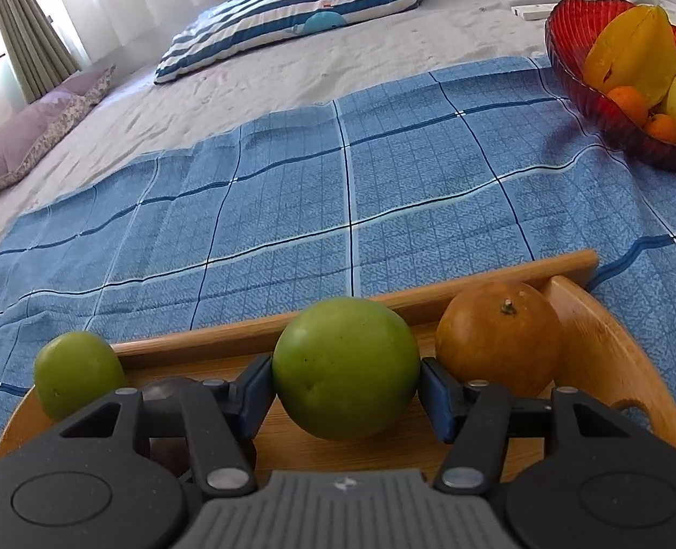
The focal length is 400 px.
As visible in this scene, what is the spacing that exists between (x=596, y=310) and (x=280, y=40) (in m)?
0.90

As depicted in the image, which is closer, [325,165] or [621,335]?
[621,335]

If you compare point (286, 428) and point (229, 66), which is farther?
point (229, 66)

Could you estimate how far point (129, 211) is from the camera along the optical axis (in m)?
0.38

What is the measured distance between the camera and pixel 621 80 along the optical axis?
0.774 ft

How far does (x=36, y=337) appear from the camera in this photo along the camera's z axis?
0.29 m

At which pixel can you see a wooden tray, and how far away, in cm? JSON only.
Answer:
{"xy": [616, 349], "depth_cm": 13.4}

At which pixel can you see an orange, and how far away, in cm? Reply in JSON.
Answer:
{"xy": [500, 343], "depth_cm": 13.8}

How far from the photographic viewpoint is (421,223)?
0.855 ft

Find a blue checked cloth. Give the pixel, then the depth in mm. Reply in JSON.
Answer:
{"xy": [298, 203], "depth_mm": 305}

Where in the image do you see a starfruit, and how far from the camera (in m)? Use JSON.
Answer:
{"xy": [633, 52], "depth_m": 0.225}

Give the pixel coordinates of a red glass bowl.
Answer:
[568,68]

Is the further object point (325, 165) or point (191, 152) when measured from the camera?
point (191, 152)

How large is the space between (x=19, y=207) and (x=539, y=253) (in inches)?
35.20

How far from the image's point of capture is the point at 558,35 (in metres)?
0.27

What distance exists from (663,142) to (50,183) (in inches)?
36.84

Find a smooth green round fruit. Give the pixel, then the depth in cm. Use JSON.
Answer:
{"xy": [347, 368], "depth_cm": 11.6}

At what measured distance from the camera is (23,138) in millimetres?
881

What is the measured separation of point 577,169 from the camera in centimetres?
24.7

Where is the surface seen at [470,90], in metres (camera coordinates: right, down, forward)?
(0.131, -0.182, 0.355)

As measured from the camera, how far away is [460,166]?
0.28m

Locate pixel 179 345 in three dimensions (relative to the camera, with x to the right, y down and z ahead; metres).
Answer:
(-0.091, 0.041, 0.216)

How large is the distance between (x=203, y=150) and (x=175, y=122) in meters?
0.24
